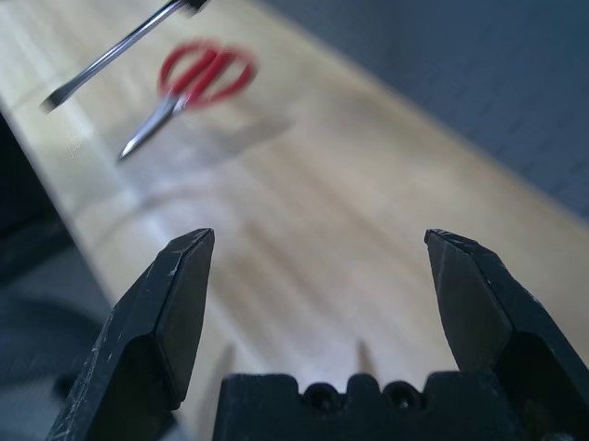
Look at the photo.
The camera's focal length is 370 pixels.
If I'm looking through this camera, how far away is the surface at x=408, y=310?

9.1 in

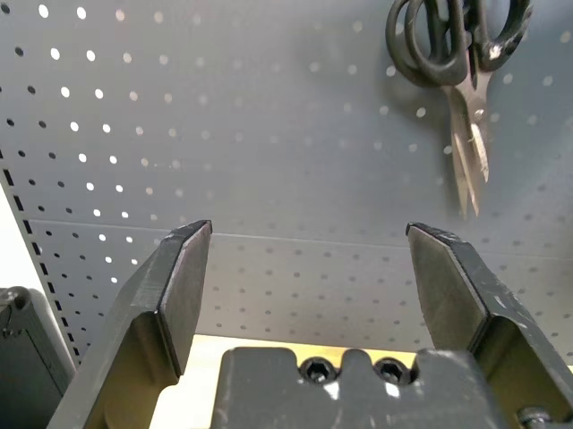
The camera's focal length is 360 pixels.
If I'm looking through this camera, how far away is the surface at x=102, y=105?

9.4 in

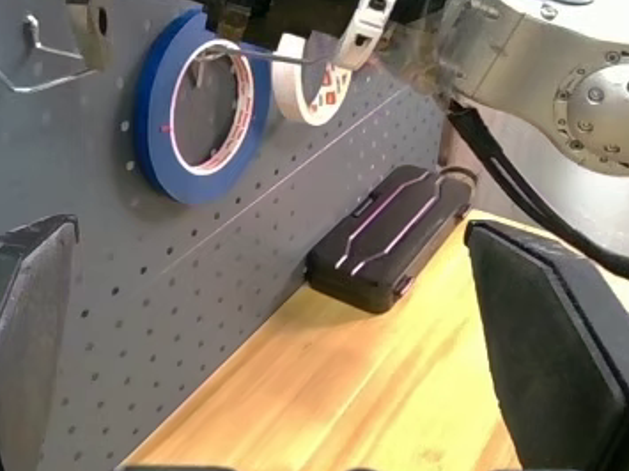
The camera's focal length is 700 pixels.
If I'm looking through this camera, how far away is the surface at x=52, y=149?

12.7 in

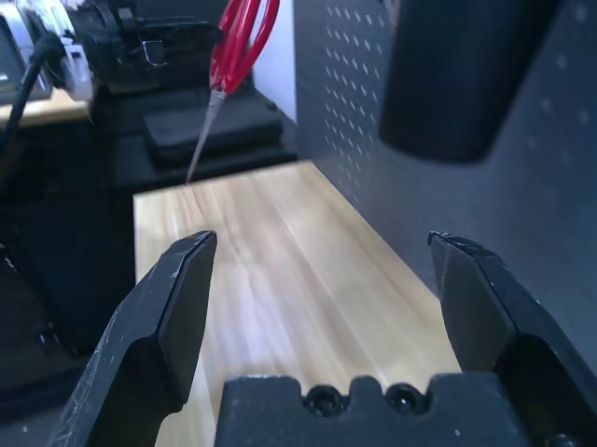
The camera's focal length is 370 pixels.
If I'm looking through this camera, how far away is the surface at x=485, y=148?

7.3 in

